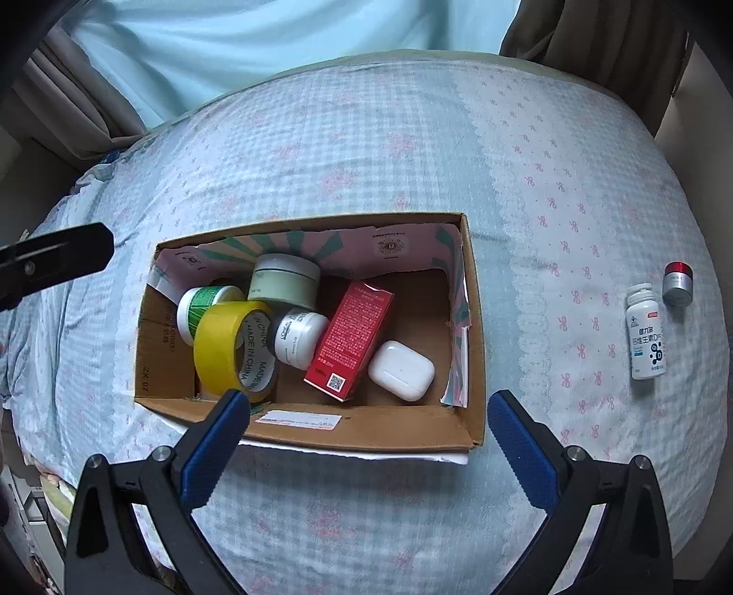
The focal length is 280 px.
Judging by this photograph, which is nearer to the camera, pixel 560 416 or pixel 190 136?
pixel 560 416

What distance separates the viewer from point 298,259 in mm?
241

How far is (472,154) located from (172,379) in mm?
441

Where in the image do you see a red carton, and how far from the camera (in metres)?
[352,339], 0.231 metres

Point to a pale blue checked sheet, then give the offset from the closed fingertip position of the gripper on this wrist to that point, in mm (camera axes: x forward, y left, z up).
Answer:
[366,137], offset (201, 2, 277)

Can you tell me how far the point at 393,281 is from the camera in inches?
10.71

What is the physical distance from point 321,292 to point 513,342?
19.8 centimetres

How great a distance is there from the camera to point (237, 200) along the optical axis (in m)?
0.34

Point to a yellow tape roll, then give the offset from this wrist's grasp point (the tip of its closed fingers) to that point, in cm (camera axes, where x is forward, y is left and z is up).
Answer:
(220, 348), offset (7.1, 11.7, 0.9)

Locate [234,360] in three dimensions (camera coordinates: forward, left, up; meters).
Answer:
(0.199, 0.103, -0.036)

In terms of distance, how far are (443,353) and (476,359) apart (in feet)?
0.28

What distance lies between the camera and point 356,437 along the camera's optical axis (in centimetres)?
17.2

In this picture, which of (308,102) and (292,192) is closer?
(292,192)

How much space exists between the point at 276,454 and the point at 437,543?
191mm

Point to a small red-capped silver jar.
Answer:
(677, 283)

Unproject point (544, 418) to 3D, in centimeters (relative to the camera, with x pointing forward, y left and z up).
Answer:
(22.2, -17.4, -10.2)

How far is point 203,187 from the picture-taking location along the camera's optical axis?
366mm

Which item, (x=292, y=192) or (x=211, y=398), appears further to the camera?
(x=292, y=192)

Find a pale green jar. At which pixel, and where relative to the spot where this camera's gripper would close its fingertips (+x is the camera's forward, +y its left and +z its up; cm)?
(284, 279), offset (10.4, 7.2, 6.6)

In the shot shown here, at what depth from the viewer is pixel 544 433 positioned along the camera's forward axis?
0.244ft

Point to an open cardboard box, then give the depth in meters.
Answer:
(403,430), 0.183 meters

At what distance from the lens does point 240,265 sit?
0.27 meters

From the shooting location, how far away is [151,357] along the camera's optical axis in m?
0.22
